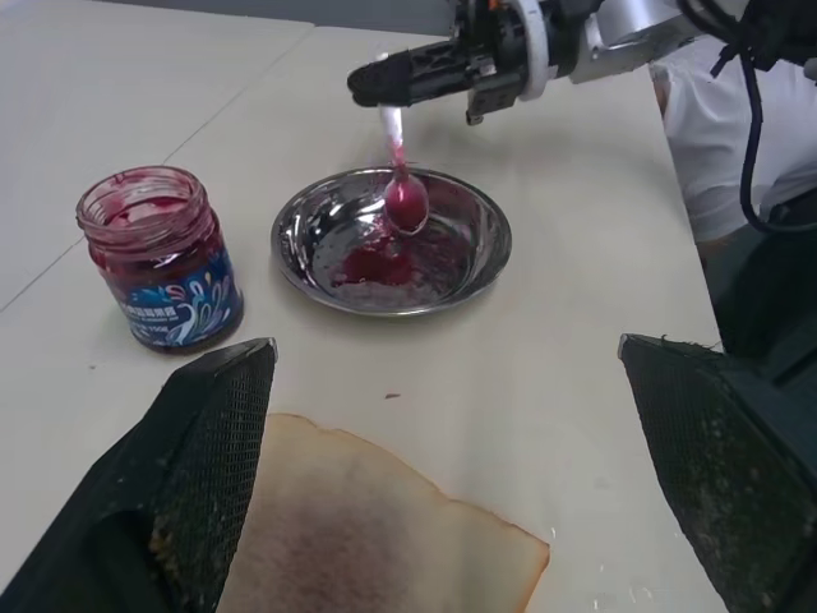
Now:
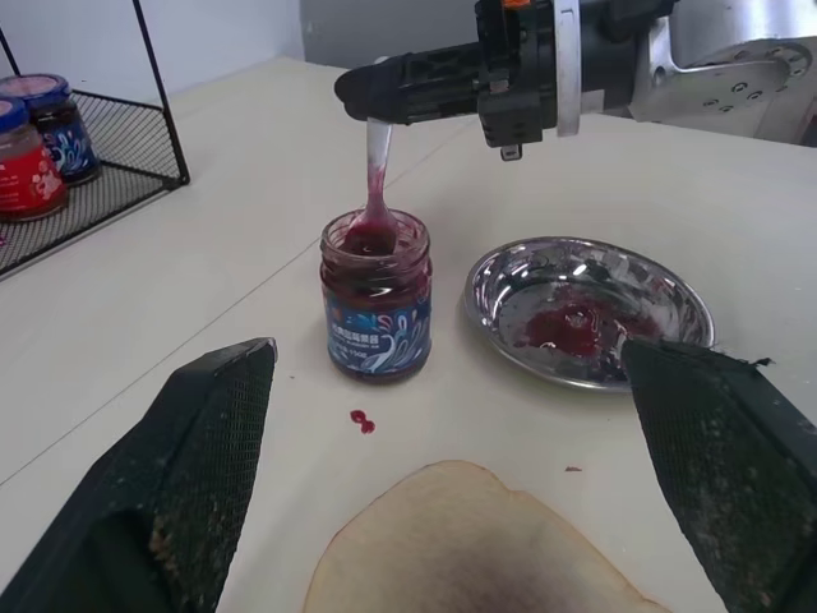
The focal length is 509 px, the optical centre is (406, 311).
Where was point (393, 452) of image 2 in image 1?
hidden
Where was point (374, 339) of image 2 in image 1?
[170, 310]
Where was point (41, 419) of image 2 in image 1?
out of view
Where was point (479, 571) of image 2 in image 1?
[299, 516]
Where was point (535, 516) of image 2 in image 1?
[351, 450]
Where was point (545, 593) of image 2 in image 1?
[362, 519]
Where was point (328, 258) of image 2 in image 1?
[94, 237]
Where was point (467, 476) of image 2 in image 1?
[285, 428]
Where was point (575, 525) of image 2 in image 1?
[396, 448]
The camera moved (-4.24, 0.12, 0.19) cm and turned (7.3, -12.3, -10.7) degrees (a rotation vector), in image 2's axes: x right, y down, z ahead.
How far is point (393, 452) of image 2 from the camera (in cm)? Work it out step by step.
In image 1: hidden, so can't triangulate
Depth ≈ 24.0 cm
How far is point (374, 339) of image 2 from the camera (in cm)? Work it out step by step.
In image 1: (170, 310)
Lens distortion: small
With the camera's turn undone = (170, 310) rotated by (-7.3, 12.3, 10.7) degrees = (290, 342)
Parallax in x = 290 − 374 = -84 px
Pixels from centre = 290 − 406 = -116 px
Depth = (focal length × move right − pixels from centre × move ahead) ÷ parallax = (509 × (-4.24) − (-116) × 0.19) ÷ (-84) = (-2158.16 − (-22.04)) ÷ (-84) = -2136.12 ÷ (-84) = 25.4 cm
